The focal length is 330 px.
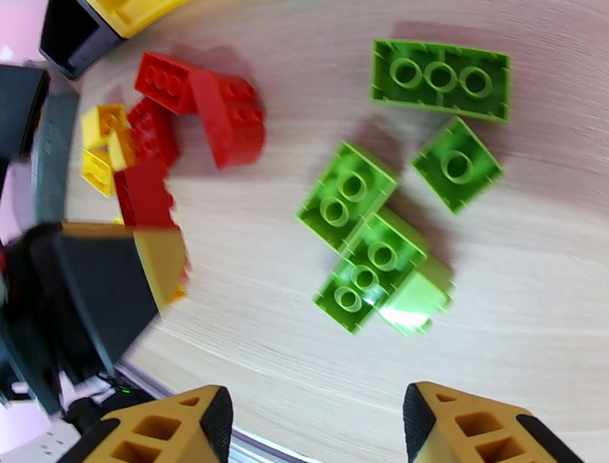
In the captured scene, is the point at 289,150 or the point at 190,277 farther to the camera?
the point at 190,277

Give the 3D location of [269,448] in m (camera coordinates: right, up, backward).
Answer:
(-0.040, -0.235, -0.297)

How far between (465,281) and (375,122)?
0.316 feet

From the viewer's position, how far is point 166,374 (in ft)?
1.122

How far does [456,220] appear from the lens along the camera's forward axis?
0.155 metres

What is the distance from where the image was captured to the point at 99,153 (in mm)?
261

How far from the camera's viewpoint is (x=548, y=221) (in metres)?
0.130

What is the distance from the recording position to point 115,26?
179mm

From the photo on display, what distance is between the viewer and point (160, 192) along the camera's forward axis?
0.148 metres

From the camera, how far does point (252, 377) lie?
26.0cm

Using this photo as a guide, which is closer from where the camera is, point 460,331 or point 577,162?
point 577,162

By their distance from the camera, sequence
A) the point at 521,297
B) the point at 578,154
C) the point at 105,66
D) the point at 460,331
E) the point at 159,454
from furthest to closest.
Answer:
the point at 105,66, the point at 460,331, the point at 521,297, the point at 578,154, the point at 159,454

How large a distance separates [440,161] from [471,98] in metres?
0.033

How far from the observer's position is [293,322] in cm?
22.1

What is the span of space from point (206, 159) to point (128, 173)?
90 millimetres

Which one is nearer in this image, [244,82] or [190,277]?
[244,82]

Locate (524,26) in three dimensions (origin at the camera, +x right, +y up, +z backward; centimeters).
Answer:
(10.9, 10.4, -10.7)

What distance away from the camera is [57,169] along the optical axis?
32.5 cm

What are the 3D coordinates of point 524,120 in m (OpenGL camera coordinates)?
(0.106, 0.054, -0.124)

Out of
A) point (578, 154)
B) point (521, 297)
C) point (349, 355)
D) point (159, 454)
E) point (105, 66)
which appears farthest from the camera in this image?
point (105, 66)

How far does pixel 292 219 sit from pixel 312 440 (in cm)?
20.2

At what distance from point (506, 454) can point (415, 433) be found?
1.21 inches

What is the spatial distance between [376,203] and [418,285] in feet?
0.137
